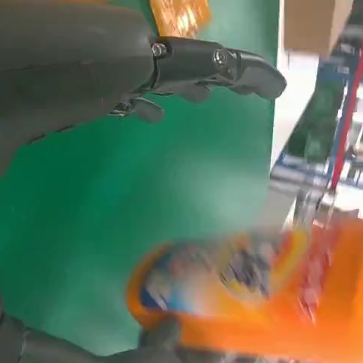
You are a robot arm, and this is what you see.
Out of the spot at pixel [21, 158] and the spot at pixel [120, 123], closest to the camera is the spot at pixel [21, 158].
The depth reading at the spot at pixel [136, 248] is 0.530 metres.
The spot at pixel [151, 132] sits 0.469 metres from the camera.
